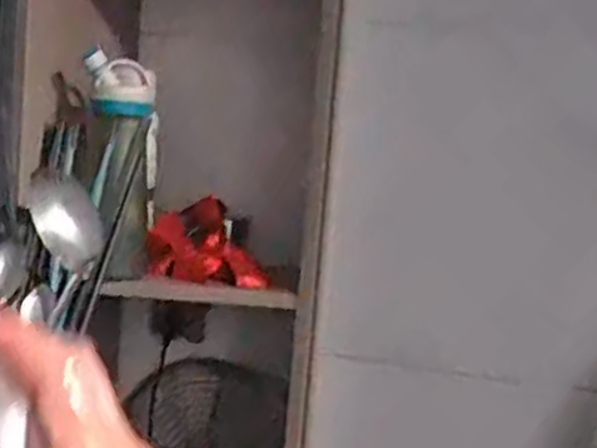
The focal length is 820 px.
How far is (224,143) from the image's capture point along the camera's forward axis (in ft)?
4.473

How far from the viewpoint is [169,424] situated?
126.9cm

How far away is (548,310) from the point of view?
3.099ft

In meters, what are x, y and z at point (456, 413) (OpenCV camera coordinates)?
(0.219, 0.263, 1.136)

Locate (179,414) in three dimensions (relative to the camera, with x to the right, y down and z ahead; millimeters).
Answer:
(-182, 293, 1251)

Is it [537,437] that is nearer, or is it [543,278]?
[543,278]

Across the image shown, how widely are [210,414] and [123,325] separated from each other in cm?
19.1

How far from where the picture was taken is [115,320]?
47.80 inches

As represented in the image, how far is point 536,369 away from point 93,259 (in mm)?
722

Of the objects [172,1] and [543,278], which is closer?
[543,278]

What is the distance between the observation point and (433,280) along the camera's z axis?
1092mm

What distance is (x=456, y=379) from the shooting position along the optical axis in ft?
3.617

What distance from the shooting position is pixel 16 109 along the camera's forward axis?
3.064 ft

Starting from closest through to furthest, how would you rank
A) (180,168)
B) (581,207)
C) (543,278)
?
(581,207)
(543,278)
(180,168)

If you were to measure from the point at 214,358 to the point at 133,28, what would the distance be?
1.590ft

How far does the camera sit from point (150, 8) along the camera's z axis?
136.1cm

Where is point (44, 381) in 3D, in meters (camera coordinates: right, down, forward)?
(-0.094, 0.058, 0.303)

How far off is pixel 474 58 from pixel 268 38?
17.87 inches

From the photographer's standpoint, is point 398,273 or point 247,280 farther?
point 398,273

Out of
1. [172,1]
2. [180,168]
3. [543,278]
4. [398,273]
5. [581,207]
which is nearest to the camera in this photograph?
[581,207]

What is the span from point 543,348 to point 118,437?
2.592 feet

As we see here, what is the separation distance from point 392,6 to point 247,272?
36.3cm

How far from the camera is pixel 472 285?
102.6cm
